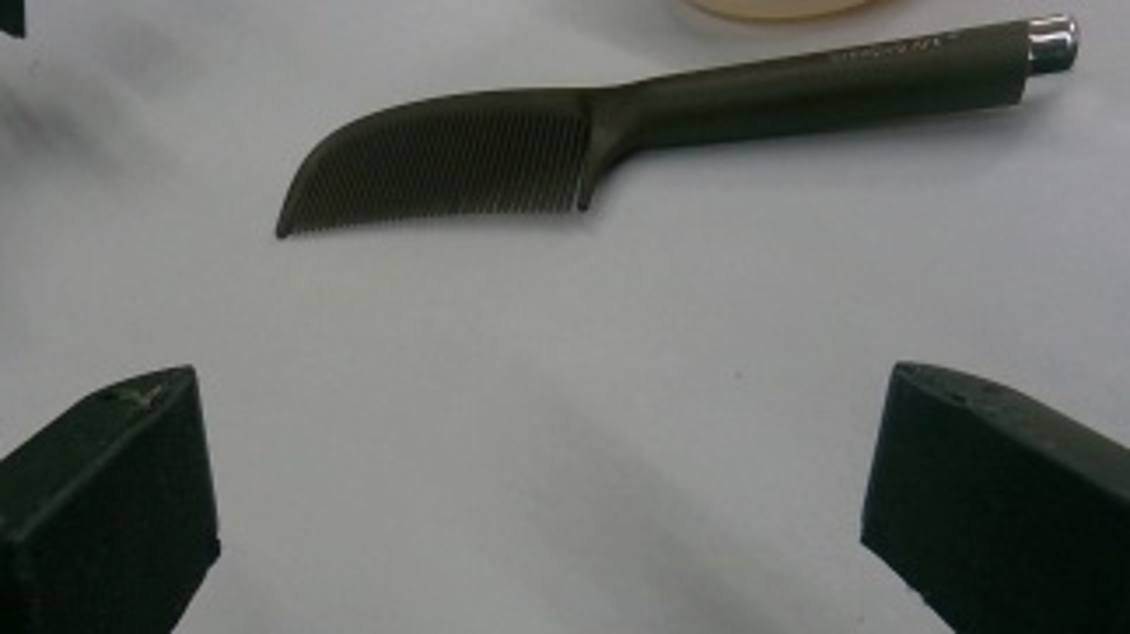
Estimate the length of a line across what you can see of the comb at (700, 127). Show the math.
Physical span ≈ 20.8 cm
Endpoints: (292, 182), (1024, 85)
Span in pixels = √((1024 - 292)² + (182 - 85)²) = 738 px
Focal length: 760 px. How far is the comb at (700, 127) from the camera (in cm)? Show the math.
Depth = focal length × physical span / span in pixels = 760 × 20.8 / 738 = 21.4 cm
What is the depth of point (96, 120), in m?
0.329
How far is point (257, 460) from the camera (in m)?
0.201
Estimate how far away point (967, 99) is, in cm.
18.4
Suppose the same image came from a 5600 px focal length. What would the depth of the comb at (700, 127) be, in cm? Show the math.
Depth = focal length × physical span / span in pixels = 5600 × 20.8 / 738 = 157.8 cm
